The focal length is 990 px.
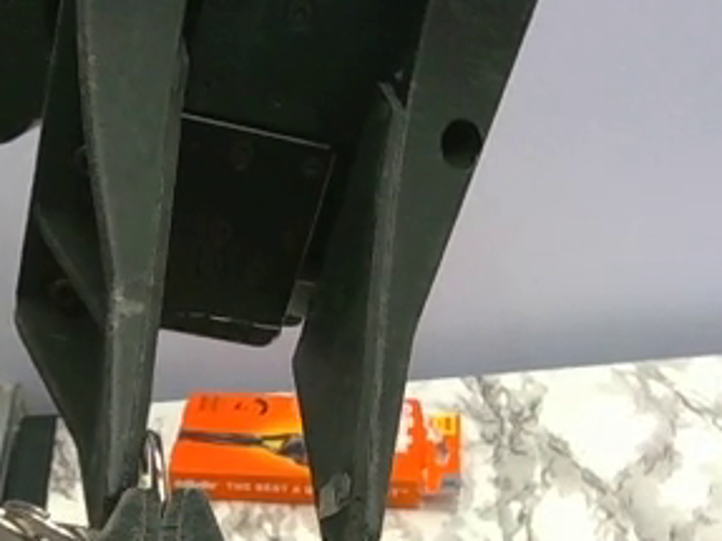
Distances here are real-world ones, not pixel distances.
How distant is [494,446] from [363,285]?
590mm

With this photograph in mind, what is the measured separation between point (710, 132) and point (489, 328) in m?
0.225

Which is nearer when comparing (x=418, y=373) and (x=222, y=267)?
(x=222, y=267)

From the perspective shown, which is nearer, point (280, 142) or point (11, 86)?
point (280, 142)

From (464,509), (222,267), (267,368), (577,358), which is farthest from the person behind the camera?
(577,358)

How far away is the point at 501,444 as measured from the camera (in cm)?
75.3

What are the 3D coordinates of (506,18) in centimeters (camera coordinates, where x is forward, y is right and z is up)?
(19.3, 2.6, 4.6)

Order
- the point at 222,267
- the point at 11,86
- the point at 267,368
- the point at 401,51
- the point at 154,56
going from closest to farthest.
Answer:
the point at 154,56 → the point at 401,51 → the point at 222,267 → the point at 11,86 → the point at 267,368

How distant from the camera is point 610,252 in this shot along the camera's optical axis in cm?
85.4

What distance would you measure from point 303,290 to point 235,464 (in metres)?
0.485

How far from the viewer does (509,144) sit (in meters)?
0.795

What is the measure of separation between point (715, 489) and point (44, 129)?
0.625 metres

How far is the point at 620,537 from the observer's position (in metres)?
0.663

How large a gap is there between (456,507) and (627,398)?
0.199 m

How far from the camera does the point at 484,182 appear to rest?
0.805 meters

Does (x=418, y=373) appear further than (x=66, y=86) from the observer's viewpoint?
Yes

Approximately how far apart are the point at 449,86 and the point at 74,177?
0.075 meters

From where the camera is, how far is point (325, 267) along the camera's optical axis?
0.207m

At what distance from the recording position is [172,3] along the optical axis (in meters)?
0.176

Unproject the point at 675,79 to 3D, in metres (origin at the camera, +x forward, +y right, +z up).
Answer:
(0.799, 0.231, 0.140)

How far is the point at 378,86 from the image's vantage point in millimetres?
200

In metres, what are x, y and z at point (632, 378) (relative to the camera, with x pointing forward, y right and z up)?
(0.837, 0.218, -0.090)

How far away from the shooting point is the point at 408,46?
0.193 meters
